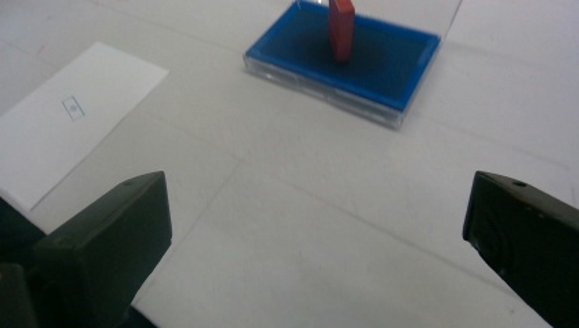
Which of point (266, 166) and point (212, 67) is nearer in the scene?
point (266, 166)

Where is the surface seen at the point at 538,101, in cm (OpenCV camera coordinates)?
(18.1, -4.5, 21.3)

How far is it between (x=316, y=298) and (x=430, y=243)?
0.239ft

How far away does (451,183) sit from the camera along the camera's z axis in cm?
18.7

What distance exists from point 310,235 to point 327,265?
20 mm

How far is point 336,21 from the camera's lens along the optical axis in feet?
0.664

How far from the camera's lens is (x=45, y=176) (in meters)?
0.218

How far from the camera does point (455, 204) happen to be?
180mm

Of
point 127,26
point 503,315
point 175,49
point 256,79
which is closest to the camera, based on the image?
point 503,315

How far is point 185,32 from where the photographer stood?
0.958 ft

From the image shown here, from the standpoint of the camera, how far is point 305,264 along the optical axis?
170mm

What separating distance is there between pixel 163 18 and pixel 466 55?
11.45 inches

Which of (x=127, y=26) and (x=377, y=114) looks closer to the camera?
(x=377, y=114)

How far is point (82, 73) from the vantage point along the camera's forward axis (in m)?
0.275

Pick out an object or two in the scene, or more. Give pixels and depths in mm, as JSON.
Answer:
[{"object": "red block", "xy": [342, 28], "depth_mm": 203}]

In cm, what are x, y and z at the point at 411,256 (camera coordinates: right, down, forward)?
(6.9, 5.2, 16.7)

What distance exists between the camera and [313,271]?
0.168m

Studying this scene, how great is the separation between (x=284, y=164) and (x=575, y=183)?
18.1 cm
